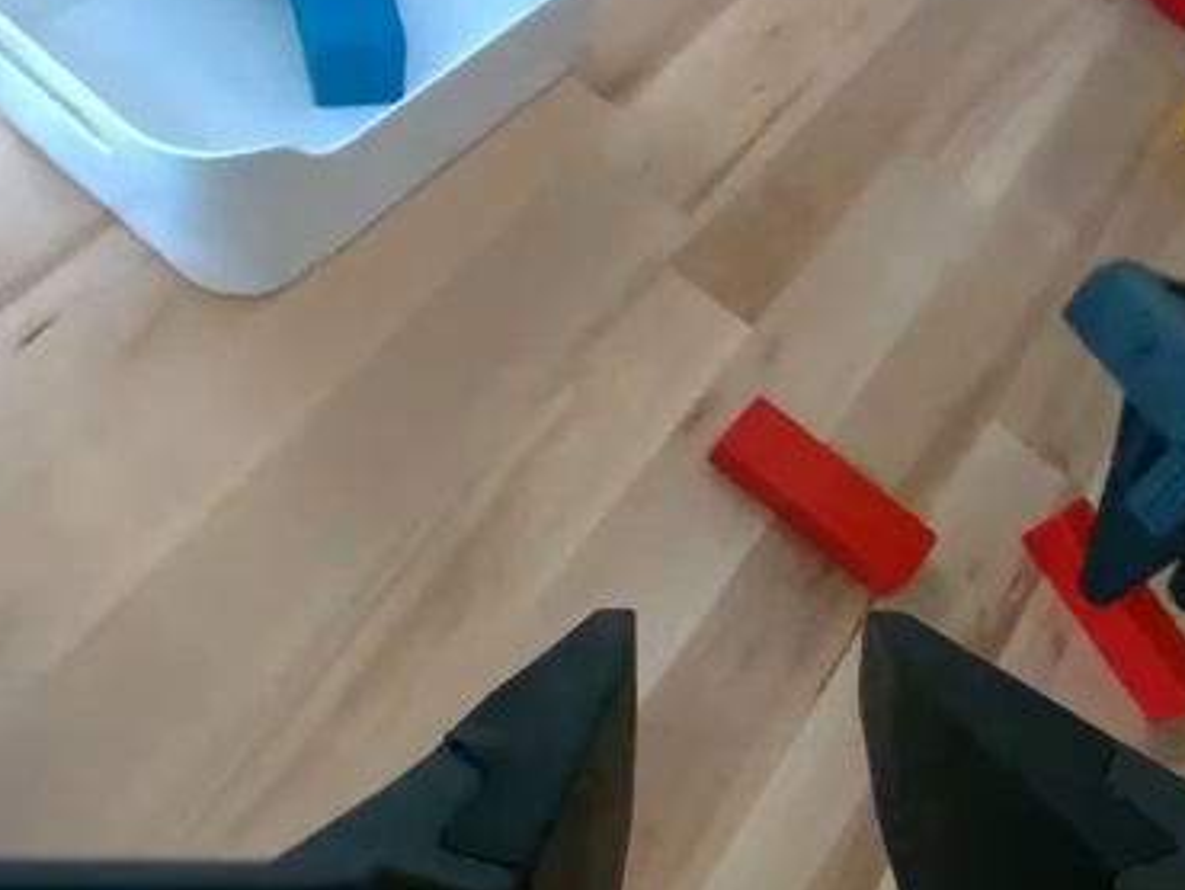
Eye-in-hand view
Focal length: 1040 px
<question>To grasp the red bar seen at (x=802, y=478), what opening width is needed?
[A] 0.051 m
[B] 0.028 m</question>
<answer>[B]</answer>
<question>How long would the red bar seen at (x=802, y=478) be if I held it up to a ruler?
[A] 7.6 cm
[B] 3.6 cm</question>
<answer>[A]</answer>
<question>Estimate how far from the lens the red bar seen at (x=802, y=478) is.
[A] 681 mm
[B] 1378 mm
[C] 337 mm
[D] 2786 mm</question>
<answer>[C]</answer>
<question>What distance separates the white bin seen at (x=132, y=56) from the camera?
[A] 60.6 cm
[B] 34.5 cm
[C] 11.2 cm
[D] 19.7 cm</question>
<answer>[B]</answer>
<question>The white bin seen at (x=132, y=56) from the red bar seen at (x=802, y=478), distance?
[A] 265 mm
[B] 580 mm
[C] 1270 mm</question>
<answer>[A]</answer>
